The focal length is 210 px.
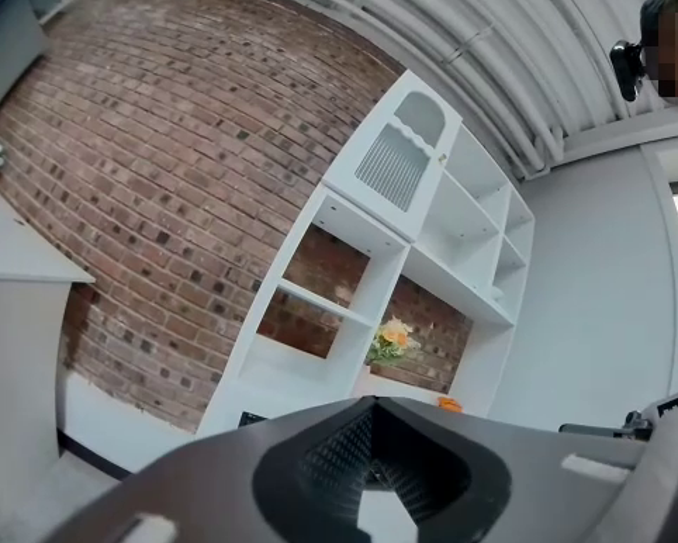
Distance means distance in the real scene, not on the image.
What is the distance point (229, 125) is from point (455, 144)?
37.04 inches

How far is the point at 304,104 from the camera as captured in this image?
84.9 centimetres

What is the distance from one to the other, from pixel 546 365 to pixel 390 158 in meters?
1.253

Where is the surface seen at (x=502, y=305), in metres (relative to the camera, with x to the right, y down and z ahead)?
(0.801, 0.158, 0.837)

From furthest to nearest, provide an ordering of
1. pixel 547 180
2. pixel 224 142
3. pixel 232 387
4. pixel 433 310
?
pixel 547 180 → pixel 433 310 → pixel 224 142 → pixel 232 387

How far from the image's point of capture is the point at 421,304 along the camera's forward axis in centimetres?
96.7

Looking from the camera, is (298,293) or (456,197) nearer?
(298,293)

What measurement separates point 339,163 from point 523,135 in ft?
4.735

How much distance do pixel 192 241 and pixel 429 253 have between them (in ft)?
2.599

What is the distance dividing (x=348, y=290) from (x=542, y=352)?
1.114 meters

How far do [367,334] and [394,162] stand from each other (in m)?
0.498

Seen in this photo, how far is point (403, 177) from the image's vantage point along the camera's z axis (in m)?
0.583

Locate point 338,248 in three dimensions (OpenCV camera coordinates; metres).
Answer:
(-0.004, -0.093, 0.852)

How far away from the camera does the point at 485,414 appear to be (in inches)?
25.78

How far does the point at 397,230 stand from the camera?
0.561 metres

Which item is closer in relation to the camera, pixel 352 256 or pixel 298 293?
pixel 298 293

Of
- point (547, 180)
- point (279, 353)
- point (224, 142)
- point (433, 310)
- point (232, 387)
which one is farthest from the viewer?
point (547, 180)

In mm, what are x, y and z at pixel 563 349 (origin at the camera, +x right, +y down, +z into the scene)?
(1150, 386, 675)

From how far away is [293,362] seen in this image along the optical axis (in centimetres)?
65.8

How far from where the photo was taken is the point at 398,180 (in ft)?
1.894

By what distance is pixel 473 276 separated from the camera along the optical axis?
2.553 feet

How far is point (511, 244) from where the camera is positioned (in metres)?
0.767
